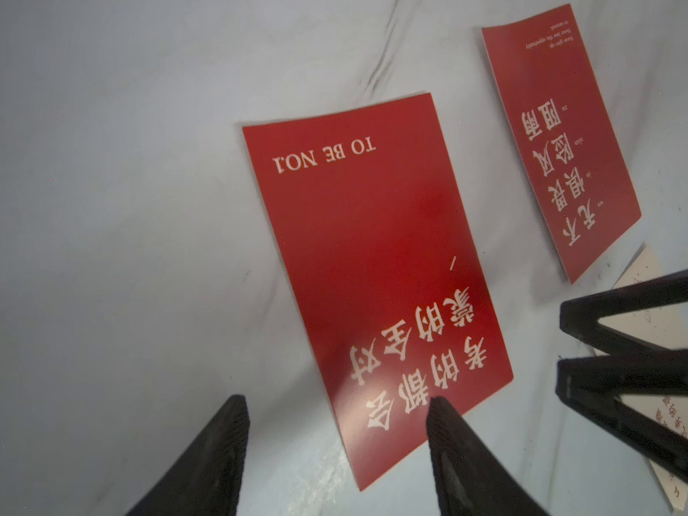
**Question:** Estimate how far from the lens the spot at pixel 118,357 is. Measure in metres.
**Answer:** 0.096 metres

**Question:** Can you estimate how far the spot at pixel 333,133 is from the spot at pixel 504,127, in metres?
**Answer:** 0.103 metres

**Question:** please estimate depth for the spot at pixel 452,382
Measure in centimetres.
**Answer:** 14.0 centimetres

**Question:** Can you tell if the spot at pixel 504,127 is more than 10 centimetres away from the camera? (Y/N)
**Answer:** Y

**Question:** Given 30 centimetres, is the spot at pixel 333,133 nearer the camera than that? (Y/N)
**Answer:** Y

